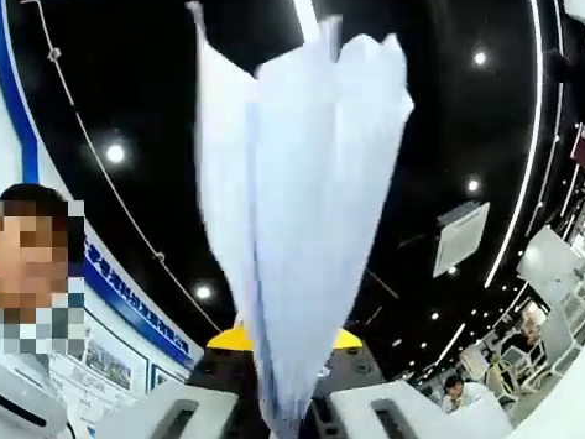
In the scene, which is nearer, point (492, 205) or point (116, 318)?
point (116, 318)

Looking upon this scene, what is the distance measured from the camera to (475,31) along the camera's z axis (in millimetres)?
1747

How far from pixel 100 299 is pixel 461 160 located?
3.858 m

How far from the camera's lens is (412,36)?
1.739 meters

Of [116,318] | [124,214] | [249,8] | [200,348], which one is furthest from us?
[200,348]

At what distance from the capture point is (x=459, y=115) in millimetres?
2305

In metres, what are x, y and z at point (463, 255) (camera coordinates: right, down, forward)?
(2.455, 0.548, 3.146)

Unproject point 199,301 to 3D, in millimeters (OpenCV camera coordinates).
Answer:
(-1021, 920, 2671)

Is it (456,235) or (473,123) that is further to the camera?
(456,235)

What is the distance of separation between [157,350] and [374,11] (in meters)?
3.482

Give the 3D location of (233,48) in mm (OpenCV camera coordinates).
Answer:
(-395, -1148, 1449)

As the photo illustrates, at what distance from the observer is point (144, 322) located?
1900 millimetres

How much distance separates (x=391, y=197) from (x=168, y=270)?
2403 mm

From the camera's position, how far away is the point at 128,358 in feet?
4.722

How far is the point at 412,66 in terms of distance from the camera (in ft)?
6.285

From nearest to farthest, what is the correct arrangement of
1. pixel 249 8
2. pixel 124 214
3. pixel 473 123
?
1. pixel 249 8
2. pixel 124 214
3. pixel 473 123

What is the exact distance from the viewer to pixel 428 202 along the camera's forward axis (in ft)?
9.275

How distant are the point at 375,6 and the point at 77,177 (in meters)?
2.814

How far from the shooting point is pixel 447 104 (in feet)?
7.230

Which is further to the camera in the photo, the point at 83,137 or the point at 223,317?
the point at 223,317

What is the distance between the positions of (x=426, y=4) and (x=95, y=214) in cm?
352.0

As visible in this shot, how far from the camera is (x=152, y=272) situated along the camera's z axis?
7.285 ft

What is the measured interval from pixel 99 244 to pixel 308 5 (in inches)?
91.78
